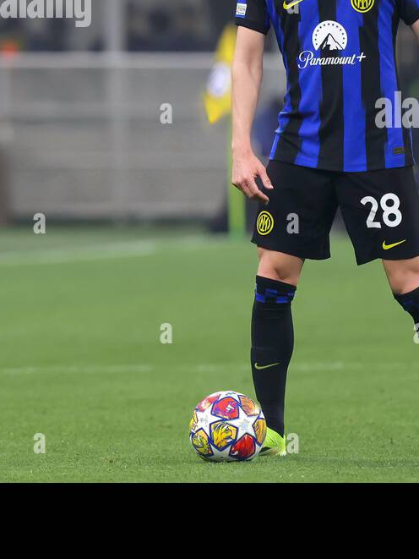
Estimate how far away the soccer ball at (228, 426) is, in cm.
740.6
